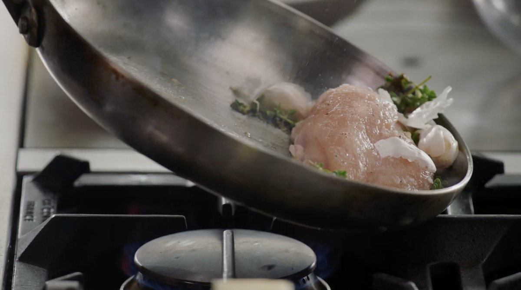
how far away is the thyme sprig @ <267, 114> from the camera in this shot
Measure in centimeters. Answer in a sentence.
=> The thyme sprig @ <267, 114> lies at roughly 49.1 cm from the camera.
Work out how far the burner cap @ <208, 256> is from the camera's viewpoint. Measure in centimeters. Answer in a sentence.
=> In this image, the depth of the burner cap @ <208, 256> is roughly 41.3 cm.
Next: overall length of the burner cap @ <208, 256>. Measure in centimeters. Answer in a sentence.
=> A ruler laid along the burner cap @ <208, 256> would read about 10.2 cm.
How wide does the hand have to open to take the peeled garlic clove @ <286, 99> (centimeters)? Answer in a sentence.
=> The peeled garlic clove @ <286, 99> measures 1.9 cm across.
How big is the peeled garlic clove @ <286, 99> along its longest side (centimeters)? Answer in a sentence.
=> At its longest, the peeled garlic clove @ <286, 99> measures roughly 3.8 cm.
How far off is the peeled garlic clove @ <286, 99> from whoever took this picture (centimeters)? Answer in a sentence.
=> Seen from the camera, the peeled garlic clove @ <286, 99> lies at a depth of 49.4 cm.
